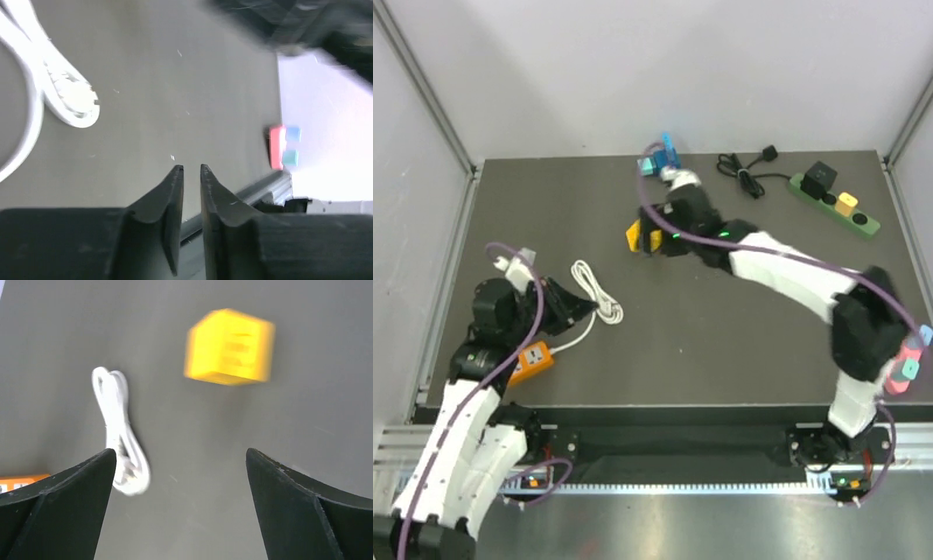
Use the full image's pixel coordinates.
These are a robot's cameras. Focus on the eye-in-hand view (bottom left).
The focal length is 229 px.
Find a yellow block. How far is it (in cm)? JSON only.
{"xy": [229, 346], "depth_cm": 23.1}
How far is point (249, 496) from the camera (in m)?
0.28
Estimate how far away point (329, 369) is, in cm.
25.9
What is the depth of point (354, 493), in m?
0.25
